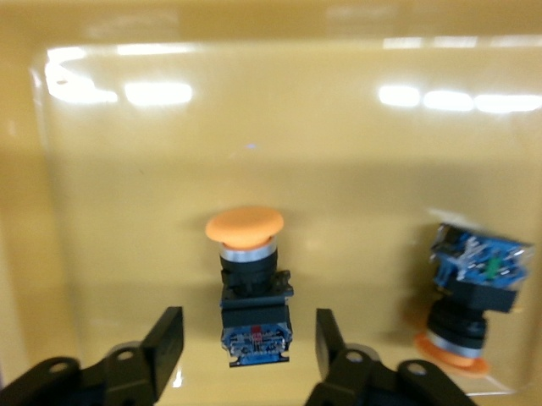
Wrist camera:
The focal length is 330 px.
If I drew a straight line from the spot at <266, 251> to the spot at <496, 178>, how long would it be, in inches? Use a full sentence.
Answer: The 3D distance between the spot at <266, 251> and the spot at <496, 178> comes to 5.4 in.
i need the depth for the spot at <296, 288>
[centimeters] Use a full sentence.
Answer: The range from the camera to the spot at <296, 288> is 19.4 cm.
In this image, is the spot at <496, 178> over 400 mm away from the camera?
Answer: no
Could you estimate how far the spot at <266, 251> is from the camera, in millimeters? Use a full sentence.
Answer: Seen from the camera, the spot at <266, 251> lies at a depth of 160 mm.
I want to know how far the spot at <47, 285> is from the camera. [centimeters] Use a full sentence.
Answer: Looking through the camera, the spot at <47, 285> is about 17.7 cm away.
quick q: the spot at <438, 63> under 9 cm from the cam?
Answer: no
